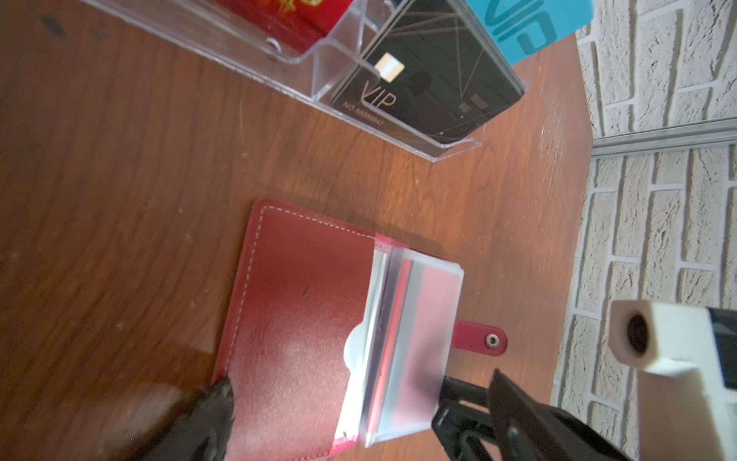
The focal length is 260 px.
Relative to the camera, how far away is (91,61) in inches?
2.64

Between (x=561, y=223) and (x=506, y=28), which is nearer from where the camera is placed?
(x=506, y=28)

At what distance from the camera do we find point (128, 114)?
73 millimetres

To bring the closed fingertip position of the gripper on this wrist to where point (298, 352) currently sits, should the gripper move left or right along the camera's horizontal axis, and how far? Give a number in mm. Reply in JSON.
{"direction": "left", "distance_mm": 25}

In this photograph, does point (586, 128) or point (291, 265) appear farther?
point (586, 128)

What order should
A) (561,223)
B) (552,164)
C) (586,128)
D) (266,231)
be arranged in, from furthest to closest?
(586,128) > (561,223) > (552,164) > (266,231)

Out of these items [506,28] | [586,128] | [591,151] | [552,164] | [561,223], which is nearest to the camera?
[506,28]

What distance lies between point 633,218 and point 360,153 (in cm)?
71.1

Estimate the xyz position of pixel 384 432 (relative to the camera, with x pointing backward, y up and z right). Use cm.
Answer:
(-13.3, -9.3, 1.2)

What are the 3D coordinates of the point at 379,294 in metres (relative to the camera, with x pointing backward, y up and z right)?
(-0.131, -0.026, 0.009)

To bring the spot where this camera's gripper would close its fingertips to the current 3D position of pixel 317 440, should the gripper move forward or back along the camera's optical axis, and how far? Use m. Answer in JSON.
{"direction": "forward", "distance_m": 0.019}

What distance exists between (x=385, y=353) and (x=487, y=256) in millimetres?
166

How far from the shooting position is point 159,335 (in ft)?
0.268

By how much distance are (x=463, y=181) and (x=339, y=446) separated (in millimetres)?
183

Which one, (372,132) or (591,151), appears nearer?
(372,132)

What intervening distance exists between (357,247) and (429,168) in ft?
0.277

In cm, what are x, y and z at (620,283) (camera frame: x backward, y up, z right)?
(-52.8, -8.2, 53.6)

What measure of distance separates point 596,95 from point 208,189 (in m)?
0.710

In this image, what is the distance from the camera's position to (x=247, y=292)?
0.310 feet

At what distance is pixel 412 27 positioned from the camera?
0.295 feet

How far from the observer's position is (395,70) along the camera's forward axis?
104mm

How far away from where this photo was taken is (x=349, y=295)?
0.119m

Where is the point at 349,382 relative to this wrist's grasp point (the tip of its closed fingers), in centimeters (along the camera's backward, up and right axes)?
(-2.8, -1.2, -0.5)

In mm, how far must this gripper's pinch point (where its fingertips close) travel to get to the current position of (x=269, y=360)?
36

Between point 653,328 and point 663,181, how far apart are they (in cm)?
65.0

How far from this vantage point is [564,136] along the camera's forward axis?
0.411 metres

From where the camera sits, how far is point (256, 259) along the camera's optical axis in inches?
3.76
